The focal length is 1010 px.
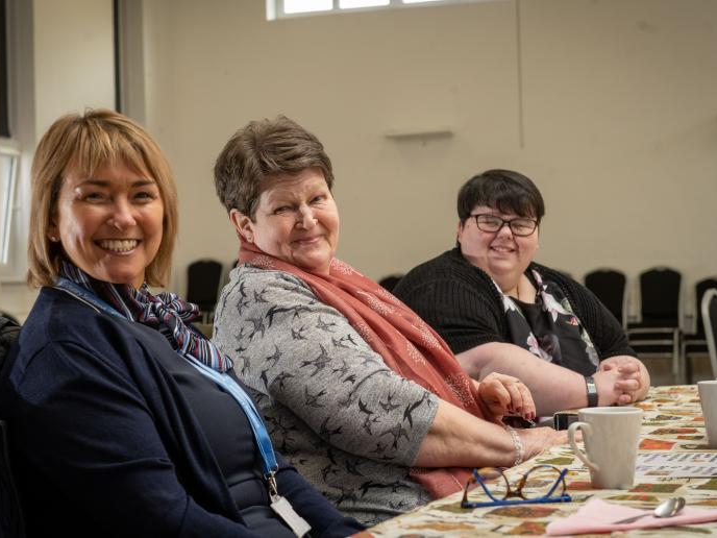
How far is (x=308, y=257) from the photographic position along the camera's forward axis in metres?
2.13

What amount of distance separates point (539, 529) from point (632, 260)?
9395mm

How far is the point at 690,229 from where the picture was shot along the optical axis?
10.0 m

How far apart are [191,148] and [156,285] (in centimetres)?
963

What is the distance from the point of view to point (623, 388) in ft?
8.15

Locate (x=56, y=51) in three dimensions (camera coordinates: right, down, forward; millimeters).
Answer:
(-2790, -2010, 9277)

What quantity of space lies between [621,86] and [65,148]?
9.30m

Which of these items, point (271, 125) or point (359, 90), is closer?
point (271, 125)

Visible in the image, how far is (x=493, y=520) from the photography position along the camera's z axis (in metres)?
1.16

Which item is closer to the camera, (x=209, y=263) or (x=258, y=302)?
(x=258, y=302)

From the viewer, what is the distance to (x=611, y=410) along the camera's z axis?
1.35m

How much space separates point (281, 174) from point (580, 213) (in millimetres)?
8462

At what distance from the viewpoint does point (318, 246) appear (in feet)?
7.04

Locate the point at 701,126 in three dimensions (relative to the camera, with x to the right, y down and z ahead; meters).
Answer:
(3.35, -1.39, 9.98)

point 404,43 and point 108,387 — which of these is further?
point 404,43

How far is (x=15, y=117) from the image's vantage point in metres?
8.89

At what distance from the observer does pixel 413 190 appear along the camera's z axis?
1062 centimetres

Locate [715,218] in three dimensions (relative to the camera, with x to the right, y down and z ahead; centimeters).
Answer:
(347, -49, 995)

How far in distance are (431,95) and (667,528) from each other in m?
9.75

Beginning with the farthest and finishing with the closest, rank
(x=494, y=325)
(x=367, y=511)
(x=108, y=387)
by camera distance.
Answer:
(x=494, y=325), (x=367, y=511), (x=108, y=387)

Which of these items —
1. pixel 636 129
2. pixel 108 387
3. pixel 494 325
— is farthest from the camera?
pixel 636 129

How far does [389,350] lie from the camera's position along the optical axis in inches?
79.9

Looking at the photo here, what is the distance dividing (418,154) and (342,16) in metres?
1.72
